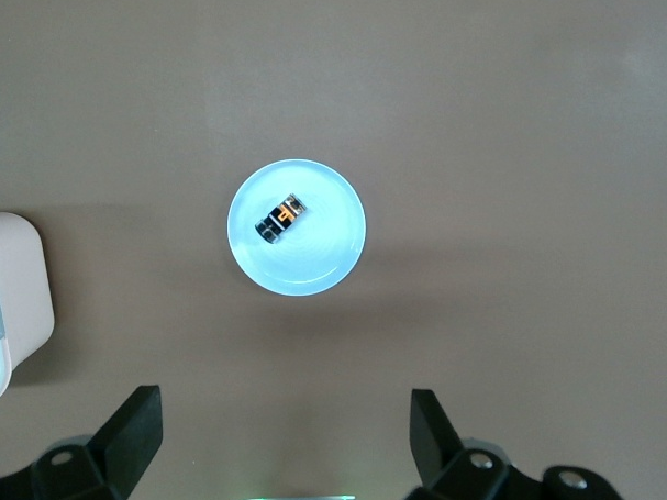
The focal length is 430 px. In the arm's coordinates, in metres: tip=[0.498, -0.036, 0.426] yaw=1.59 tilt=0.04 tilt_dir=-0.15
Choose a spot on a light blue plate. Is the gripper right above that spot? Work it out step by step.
Light blue plate: at (317, 253)
Going straight down, the gripper lands at: (309, 240)
Offset right in the picture ≈ 0.011 m
Offset up in the picture ≈ -0.018 m
Picture right, in the arm's axes = (cos(yaw), sin(yaw)) = (cos(1.59), sin(1.59)) = (-0.019, 1.000)
Picture up, in the arm's axes = (-sin(yaw), cos(yaw)) = (-1.000, -0.019)
Move = offset right * picture right + offset up * picture up = 0.011 * (-0.019, 1.000) + (-0.018) * (-1.000, -0.019) = (0.018, 0.011) m
New position = tip + move = (0.498, -0.036) + (0.018, 0.011) = (0.516, -0.025) m
Distance to move = sqrt(0.018^2 + 0.011^2) = 0.021 m
Lined up (within 0.02 m)? 0.021 >= 0.02, so no
